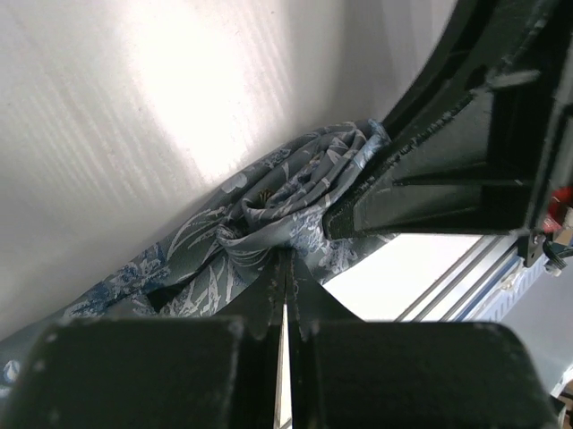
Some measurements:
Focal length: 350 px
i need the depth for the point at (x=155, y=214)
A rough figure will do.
13 centimeters
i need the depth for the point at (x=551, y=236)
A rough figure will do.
34 centimeters
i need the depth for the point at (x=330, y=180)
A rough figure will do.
13 centimeters
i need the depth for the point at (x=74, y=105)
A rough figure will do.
11 centimeters
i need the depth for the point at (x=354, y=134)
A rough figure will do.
14 centimeters
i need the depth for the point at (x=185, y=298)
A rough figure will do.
13 centimeters
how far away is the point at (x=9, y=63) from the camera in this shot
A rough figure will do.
9 centimeters
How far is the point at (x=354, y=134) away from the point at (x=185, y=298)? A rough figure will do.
9 centimeters
